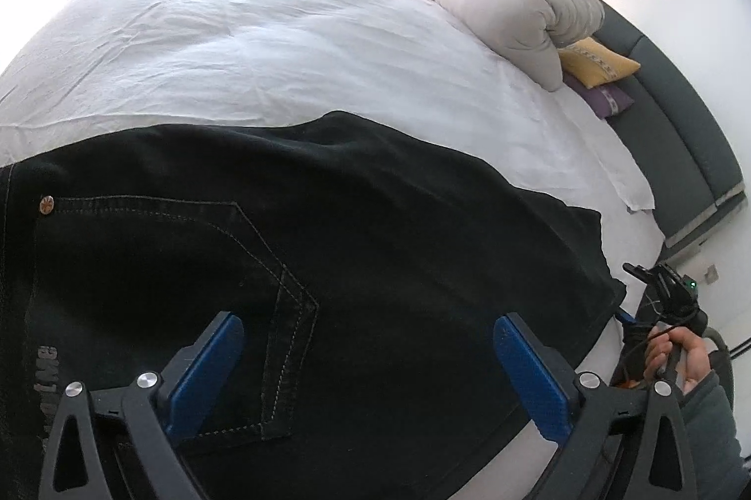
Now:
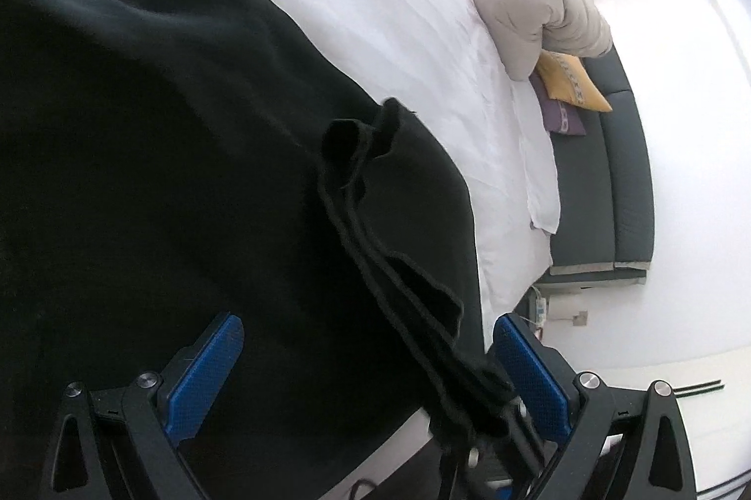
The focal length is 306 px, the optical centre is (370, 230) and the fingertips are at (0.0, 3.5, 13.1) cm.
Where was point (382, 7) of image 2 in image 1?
[426, 91]
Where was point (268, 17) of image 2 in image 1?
[380, 131]
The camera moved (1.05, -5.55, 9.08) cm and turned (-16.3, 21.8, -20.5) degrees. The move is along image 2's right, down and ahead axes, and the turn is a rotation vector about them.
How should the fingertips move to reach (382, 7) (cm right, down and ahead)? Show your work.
In image 1: (426, 91)
Lens distortion: too large to triangulate
Depth ~ 23.2 cm
Right of the camera ~ 1.1 cm
Down from the camera ~ -21.0 cm
From the fingertips = (right, down, depth) - fingertips = (1.1, -21.0, 23.2) - (0.0, 3.5, 13.1) = (1.1, -24.5, 10.1) cm
Between the fingers? no
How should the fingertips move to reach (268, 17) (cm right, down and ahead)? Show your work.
In image 1: (380, 131)
Lens distortion: too large to triangulate
Depth ~ 12.0 cm
Right of the camera ~ -5.1 cm
Down from the camera ~ -10.8 cm
From the fingertips = (right, down, depth) - fingertips = (-5.1, -10.8, 12.0) - (0.0, 3.5, 13.1) = (-5.1, -14.3, -1.1) cm
Between the fingers? no
